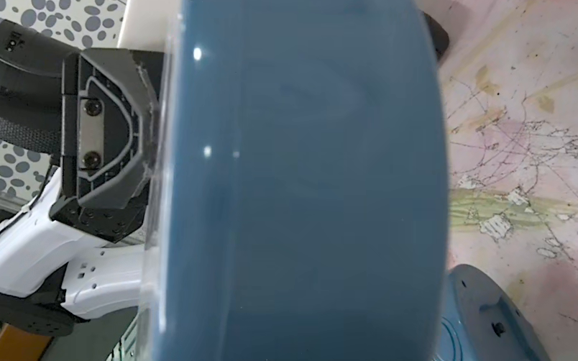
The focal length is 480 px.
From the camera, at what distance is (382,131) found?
71 mm

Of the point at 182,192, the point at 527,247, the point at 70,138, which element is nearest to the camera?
the point at 182,192

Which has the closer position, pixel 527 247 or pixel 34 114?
pixel 34 114

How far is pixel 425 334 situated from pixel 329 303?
1.7 cm

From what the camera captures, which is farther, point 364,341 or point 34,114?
point 34,114

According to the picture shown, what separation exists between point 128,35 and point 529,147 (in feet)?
1.167

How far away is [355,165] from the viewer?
0.226 ft

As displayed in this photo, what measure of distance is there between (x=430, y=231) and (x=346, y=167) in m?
0.015

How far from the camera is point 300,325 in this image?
67 mm

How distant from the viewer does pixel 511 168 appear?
443 mm

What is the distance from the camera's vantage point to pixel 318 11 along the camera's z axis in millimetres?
73

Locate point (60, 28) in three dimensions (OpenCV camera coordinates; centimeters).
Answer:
(-29.6, -18.5, 59.9)

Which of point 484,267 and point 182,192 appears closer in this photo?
point 182,192

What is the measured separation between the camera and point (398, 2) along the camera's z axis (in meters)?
0.078

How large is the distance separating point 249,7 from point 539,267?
15.64 inches

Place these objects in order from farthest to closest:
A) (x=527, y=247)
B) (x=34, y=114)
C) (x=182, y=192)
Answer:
(x=527, y=247)
(x=34, y=114)
(x=182, y=192)

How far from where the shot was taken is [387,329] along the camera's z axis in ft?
0.235

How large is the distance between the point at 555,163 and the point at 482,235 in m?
0.084

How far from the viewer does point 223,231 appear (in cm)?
6.2

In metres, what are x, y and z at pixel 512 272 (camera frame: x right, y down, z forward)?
(0.183, 0.069, 0.414)

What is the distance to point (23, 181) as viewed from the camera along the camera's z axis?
69.8 cm

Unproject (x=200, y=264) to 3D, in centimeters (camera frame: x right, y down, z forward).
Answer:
(-1.1, 1.0, 6.2)
